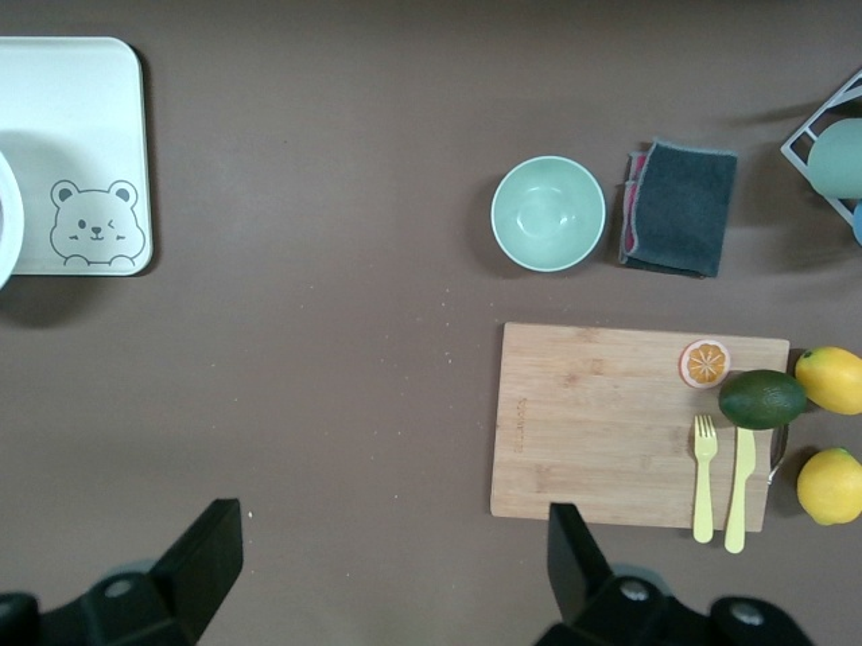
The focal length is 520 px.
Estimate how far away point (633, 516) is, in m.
0.625
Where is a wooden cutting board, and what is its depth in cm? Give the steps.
Position in the image: (597, 409)
Endpoints: (632, 524), (646, 332)
Size in pixels = √((646 - 632)² + (524 - 332)²) = 193 px
Physical size ≈ 23.5 cm
Depth = focal length × physical size / size in pixels = 520 × 23.5 / 193 = 63.3 cm
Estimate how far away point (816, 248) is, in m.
0.590
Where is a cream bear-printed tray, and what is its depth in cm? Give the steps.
Position in the image: (73, 135)
Endpoints: (66, 38), (81, 274)
Size in pixels = √((81 - 66)² + (274 - 38)²) = 236 px
Physical size ≈ 26.7 cm
Depth = focal length × physical size / size in pixels = 520 × 26.7 / 236 = 58.8 cm
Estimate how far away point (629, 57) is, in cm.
57.0
